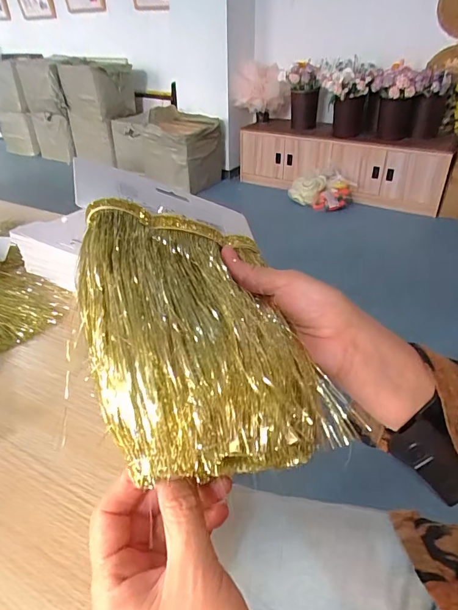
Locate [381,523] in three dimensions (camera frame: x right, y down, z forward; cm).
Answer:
(17.5, 25.1, 46.8)

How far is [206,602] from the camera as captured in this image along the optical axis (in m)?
0.186

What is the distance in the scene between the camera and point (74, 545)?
28.8 cm

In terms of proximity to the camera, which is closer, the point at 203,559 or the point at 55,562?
the point at 203,559

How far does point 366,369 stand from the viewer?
29.9cm

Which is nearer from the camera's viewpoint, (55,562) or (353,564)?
(55,562)

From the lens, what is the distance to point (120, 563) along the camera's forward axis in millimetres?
206

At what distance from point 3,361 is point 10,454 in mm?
131

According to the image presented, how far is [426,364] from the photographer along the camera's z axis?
0.303 m

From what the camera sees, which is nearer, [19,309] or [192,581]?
[192,581]

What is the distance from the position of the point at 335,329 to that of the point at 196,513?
15.4 centimetres

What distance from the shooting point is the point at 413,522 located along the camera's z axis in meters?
0.464

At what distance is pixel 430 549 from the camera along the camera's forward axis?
0.420m

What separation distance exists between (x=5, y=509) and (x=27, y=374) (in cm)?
15.6

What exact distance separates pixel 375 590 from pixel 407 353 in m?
0.261

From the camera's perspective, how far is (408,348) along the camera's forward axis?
30.5 centimetres

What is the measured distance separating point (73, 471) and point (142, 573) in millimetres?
155

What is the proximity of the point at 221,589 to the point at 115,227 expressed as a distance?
211mm

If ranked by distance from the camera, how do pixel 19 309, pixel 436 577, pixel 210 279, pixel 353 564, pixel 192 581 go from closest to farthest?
pixel 192 581, pixel 210 279, pixel 436 577, pixel 353 564, pixel 19 309

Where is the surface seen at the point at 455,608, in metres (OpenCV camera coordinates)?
(0.188, 0.252, 0.338)

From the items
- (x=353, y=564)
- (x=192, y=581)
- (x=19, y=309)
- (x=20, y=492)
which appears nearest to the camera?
(x=192, y=581)

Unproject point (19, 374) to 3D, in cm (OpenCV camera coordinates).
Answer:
(-22.2, 7.4, 43.4)

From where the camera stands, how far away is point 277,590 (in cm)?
42.9
